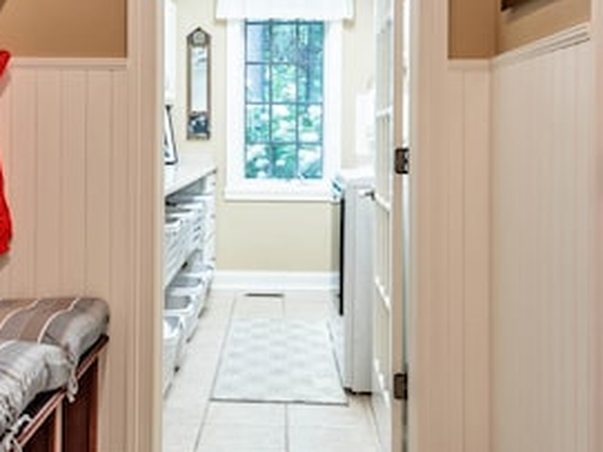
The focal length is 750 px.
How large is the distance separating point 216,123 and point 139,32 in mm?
3211

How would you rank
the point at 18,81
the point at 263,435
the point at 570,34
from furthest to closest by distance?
the point at 263,435 > the point at 18,81 > the point at 570,34

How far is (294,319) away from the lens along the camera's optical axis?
471 cm

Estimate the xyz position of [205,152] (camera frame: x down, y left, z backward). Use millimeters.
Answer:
(-543, 702, -5432)

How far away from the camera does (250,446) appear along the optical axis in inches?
112

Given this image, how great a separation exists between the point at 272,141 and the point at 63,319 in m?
3.66

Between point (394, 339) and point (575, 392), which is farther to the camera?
point (394, 339)

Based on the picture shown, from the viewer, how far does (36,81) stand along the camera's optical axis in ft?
7.36

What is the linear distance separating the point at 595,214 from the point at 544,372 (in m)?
0.52

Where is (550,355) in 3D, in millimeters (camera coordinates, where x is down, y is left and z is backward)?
(295, -584, -1878)

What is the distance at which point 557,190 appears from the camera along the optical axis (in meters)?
1.78

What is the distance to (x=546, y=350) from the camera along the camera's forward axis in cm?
191

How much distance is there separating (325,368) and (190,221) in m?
1.02

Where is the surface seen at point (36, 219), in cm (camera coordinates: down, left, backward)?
(-2, 82, -230)

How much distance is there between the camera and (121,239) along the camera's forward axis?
232 cm

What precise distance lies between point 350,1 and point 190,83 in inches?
50.9

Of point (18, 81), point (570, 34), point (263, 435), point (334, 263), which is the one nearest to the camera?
point (570, 34)

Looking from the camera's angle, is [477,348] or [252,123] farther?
[252,123]

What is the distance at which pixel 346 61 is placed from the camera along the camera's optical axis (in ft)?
17.8

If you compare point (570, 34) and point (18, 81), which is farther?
point (18, 81)

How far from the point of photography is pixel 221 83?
5401 mm

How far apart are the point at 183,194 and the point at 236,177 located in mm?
1192

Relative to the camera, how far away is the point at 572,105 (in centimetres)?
166
